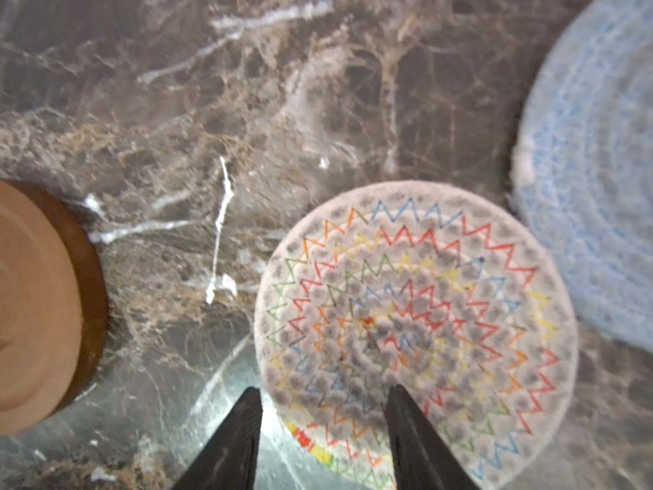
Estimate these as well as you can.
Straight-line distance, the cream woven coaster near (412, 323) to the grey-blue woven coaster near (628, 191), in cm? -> 7.3
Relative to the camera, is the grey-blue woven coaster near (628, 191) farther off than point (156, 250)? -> No
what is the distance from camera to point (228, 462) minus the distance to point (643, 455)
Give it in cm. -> -2.4
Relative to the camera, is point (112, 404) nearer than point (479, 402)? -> No
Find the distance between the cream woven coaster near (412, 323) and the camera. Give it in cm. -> 9.5
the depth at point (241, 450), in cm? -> 7.4
